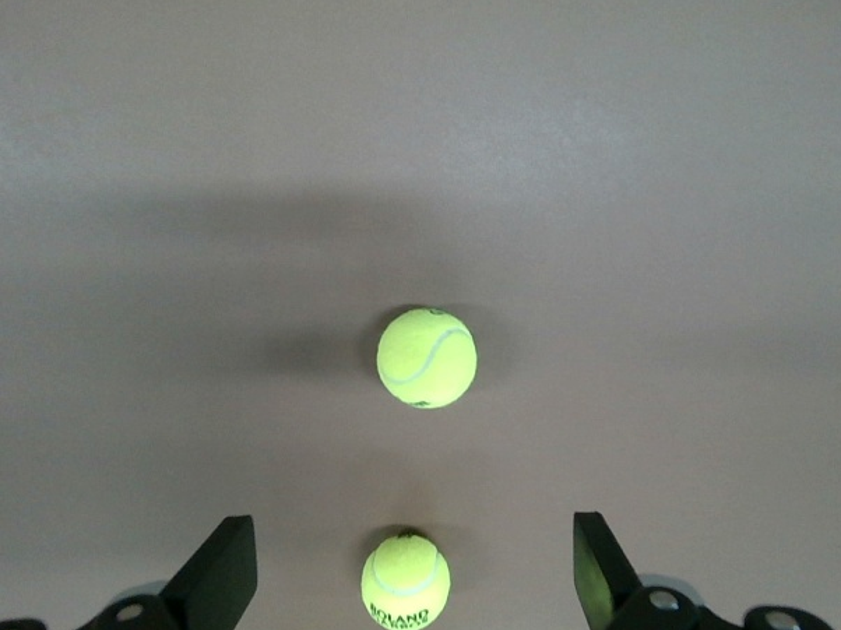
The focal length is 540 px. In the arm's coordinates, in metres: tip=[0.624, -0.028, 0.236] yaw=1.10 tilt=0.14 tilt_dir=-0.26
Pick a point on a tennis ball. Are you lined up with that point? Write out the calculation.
Tennis ball: pixel (426, 359)
Where the gripper would land: (422, 343)
Gap right in the picture: about 0.003 m
Gap up in the picture: about -0.010 m
Picture right, in the arm's axes = (cos(yaw), sin(yaw)) = (cos(1.10), sin(1.10)) = (0.454, 0.891)
Picture up, in the arm's axes = (-sin(yaw), cos(yaw)) = (-0.891, 0.454)
Move = gap right * picture right + gap up * picture up = 0.003 * (0.454, 0.891) + (-0.010) * (-0.891, 0.454) = (0.010, -0.002) m
New position = tip + move = (0.624, -0.028) + (0.010, -0.002) = (0.634, -0.030) m
Distance to move = sqrt(0.010^2 + (-0.002)^2) = 0.010 m
Lined up (within 0.02 m)? 0.010 < 0.02, so yes
